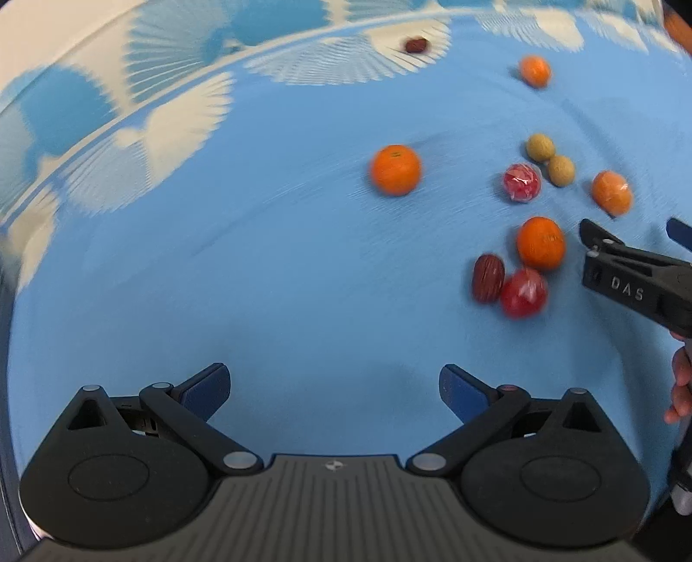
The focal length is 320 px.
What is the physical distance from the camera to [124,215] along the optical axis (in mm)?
300

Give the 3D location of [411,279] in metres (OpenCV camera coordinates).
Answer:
(0.050, -0.006, 0.211)

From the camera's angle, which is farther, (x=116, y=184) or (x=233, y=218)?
(x=116, y=184)

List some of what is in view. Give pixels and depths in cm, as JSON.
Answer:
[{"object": "red wrapped fruit", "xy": [523, 292], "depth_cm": 17.5}, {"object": "blue cloth", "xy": [268, 268], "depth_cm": 23.7}, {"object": "dark red date", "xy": [488, 278], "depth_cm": 19.0}, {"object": "orange", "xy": [395, 170], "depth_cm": 21.9}]

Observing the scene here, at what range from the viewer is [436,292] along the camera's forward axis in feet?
0.671

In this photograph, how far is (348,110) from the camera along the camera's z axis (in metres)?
0.286

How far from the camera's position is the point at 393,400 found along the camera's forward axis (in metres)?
0.184

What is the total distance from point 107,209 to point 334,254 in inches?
11.81

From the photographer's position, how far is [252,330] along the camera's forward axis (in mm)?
221

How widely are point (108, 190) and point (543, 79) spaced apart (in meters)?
0.532

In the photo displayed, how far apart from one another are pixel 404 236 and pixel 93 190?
0.401 metres

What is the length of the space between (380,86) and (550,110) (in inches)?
7.33

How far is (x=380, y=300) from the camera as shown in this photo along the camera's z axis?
21.0 cm

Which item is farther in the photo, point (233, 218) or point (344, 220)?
point (233, 218)

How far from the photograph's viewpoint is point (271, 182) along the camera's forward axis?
0.269 meters

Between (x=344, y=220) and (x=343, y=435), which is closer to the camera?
(x=343, y=435)

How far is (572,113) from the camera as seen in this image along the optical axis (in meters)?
0.237

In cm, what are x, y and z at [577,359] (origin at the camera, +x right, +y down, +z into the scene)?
(15.7, 4.6, 16.3)
